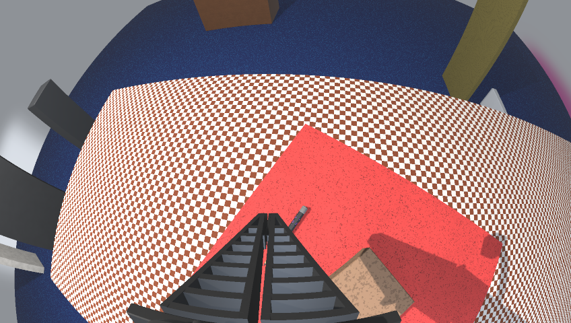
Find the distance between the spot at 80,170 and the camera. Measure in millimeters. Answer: 353
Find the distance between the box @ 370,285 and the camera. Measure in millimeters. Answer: 187
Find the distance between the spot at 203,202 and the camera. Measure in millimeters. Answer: 288
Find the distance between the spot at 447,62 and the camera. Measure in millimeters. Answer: 1459
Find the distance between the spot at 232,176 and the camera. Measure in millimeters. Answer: 301
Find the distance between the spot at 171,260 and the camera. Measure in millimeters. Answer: 254
